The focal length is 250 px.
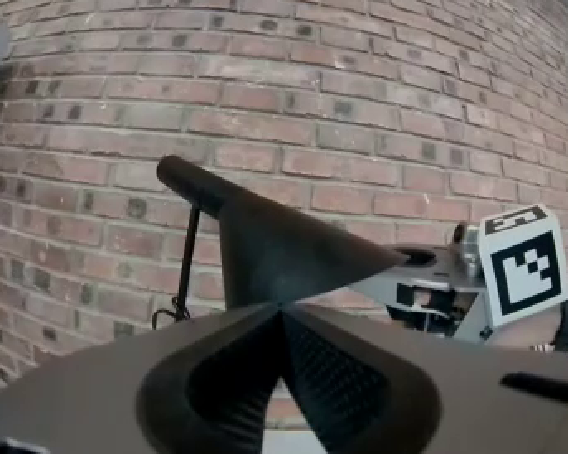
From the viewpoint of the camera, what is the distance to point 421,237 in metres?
0.468

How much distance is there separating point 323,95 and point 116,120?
1.329 ft

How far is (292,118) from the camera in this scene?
1.412 ft

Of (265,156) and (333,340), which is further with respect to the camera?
(265,156)

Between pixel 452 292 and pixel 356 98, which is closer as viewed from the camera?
pixel 452 292

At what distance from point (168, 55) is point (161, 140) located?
0.184 metres

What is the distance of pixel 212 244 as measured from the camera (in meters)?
0.419

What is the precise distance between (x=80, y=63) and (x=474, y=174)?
2.993 ft

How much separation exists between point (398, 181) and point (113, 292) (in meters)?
0.572

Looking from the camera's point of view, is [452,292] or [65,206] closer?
[452,292]

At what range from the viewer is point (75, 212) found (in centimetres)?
38.3

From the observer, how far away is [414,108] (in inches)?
18.21

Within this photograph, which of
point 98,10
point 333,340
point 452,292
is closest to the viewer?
point 333,340

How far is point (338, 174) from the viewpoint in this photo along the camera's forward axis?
1.455 feet

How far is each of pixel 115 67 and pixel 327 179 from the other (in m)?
0.488

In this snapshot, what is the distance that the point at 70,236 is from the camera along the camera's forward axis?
38.3cm

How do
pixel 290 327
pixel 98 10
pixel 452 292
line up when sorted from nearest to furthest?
pixel 290 327, pixel 452 292, pixel 98 10

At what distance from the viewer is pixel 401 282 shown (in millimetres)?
202

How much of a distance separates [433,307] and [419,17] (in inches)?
27.31

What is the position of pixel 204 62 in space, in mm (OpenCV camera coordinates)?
(-156, -317, 405)

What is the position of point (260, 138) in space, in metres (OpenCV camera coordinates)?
(-0.041, -0.158, 0.423)

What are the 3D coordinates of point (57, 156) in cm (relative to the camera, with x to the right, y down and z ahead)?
(-44.7, -12.2, 37.2)

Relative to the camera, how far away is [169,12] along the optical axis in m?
0.387
